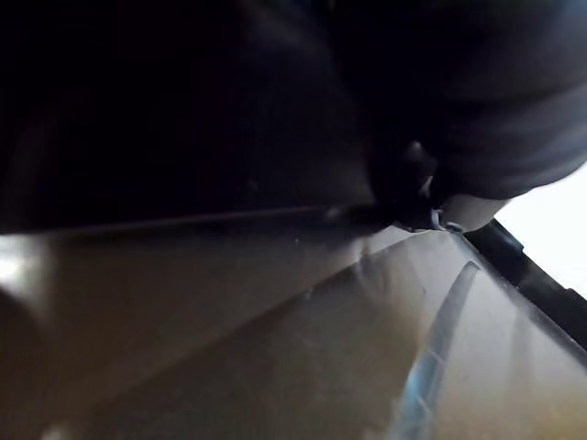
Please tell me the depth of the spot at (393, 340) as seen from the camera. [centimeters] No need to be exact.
10 centimeters
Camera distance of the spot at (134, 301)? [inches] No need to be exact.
2 inches
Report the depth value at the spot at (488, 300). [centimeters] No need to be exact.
15 centimeters
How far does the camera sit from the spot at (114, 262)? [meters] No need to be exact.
0.06 meters
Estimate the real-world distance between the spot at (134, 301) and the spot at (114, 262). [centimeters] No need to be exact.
1 centimeter
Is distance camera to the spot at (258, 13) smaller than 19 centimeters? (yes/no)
yes
